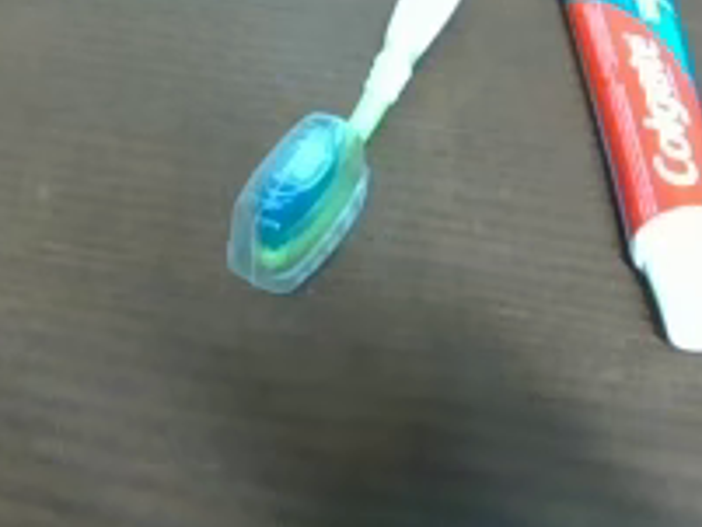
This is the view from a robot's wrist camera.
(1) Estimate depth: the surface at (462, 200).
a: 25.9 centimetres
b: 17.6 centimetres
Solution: a
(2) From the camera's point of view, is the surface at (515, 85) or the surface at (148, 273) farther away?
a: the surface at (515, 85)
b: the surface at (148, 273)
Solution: a
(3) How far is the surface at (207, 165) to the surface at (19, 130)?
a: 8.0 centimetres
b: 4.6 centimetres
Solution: b
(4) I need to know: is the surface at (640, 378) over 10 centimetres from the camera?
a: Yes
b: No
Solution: a
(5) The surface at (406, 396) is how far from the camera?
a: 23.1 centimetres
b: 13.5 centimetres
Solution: a
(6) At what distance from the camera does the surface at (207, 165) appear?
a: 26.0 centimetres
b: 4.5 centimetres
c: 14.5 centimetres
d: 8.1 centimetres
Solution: a
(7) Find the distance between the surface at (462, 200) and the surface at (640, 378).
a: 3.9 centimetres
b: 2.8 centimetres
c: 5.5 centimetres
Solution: c
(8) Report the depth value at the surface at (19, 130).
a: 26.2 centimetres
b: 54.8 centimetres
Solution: a
